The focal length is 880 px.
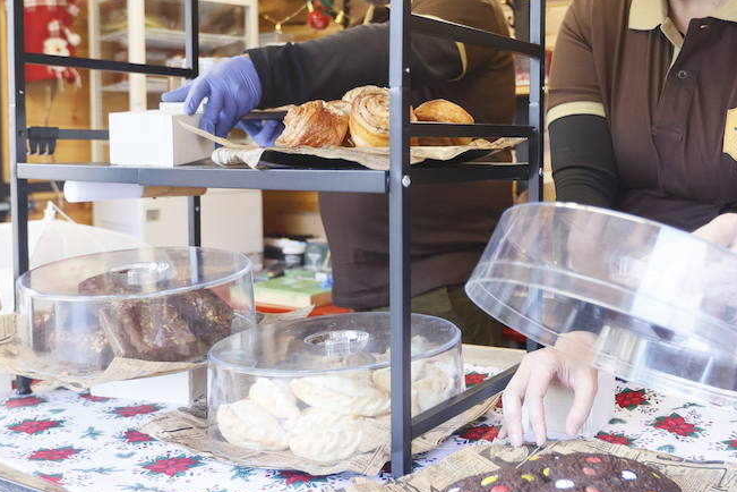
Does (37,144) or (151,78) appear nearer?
(37,144)

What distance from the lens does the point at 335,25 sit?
3.99m

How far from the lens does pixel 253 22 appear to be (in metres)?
4.14

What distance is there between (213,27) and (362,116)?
3197 mm

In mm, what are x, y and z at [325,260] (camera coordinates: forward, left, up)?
(3881, 174, -55)

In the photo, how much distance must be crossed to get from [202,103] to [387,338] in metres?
0.41

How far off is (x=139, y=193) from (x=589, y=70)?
887 millimetres

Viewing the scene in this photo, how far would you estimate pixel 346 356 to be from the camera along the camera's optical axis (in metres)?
0.95

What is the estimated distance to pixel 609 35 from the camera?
5.30 feet

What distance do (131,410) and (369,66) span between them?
26.0 inches

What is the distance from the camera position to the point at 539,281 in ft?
2.08

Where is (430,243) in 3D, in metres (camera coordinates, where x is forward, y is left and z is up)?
(1.77, -0.13, 0.01)

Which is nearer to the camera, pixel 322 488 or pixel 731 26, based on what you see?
pixel 322 488

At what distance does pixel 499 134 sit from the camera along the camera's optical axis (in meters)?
1.04

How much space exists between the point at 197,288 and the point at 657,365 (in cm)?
64

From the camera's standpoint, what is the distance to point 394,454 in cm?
85

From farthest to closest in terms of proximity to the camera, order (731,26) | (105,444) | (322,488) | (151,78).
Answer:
1. (151,78)
2. (731,26)
3. (105,444)
4. (322,488)

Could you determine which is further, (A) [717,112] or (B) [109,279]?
(A) [717,112]

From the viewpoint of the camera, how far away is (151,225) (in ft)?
13.0

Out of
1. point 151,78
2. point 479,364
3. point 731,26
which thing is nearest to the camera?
point 479,364

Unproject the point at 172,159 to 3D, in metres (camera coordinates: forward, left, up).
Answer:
(1.04, 0.22, 0.10)

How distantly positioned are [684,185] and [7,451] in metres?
1.12

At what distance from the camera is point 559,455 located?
760 mm
